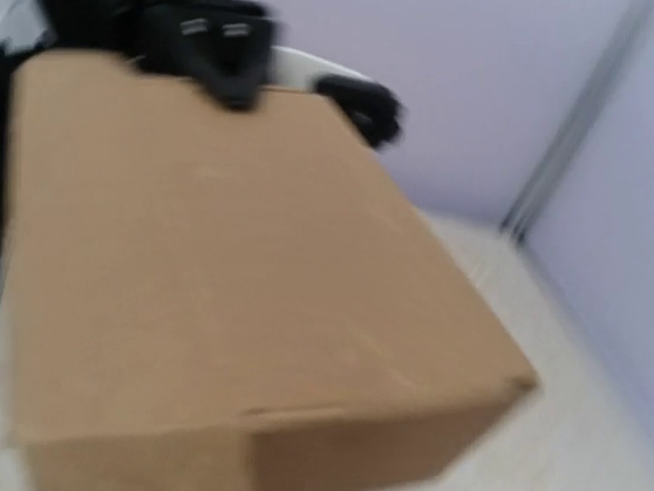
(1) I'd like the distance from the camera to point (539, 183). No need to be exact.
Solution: It's about 95 centimeters away.
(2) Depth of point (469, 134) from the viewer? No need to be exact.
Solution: It's roughly 89 centimeters from the lens.
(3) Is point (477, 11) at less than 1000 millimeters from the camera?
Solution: Yes.
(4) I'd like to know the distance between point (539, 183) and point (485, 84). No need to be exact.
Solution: approx 21 centimeters
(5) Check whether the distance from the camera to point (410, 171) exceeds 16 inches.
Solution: Yes.
